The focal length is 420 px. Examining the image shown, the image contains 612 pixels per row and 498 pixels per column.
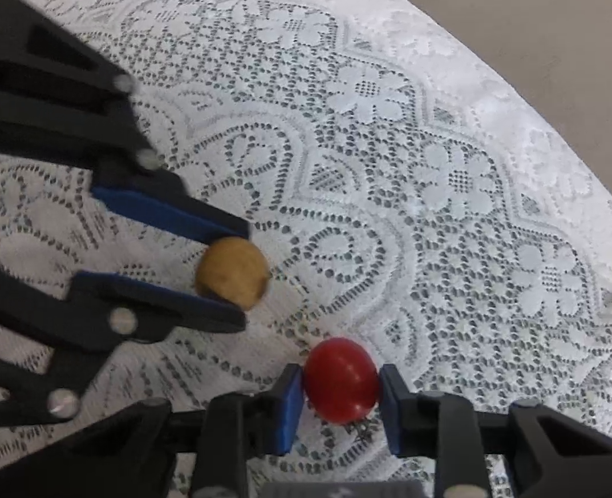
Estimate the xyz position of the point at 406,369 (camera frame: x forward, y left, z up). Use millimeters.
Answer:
(174, -43, -51)

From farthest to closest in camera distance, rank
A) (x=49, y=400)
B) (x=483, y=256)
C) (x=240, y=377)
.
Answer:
1. (x=483, y=256)
2. (x=240, y=377)
3. (x=49, y=400)

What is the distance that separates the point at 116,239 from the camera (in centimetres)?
18.2

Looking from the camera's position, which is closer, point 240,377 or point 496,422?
point 496,422

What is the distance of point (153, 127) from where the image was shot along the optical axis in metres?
0.211

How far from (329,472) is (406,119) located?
19.2cm

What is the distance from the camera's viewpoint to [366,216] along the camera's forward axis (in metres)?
0.205

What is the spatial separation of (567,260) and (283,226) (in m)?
0.161

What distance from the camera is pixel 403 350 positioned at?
0.177 meters

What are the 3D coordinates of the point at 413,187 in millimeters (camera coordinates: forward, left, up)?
(215, -55, 32)

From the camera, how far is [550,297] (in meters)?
0.199

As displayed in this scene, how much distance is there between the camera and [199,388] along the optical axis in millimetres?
160

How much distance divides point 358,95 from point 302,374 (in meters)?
0.167

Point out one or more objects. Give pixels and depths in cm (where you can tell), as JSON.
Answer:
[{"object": "red cherry tomato", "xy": [341, 386], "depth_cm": 13.4}, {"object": "white lace tablecloth", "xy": [404, 128]}]

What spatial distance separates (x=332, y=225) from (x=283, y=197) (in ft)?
0.088

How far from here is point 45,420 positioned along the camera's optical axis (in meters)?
0.080

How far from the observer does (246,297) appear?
5.54 inches

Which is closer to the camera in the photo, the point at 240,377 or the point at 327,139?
the point at 240,377
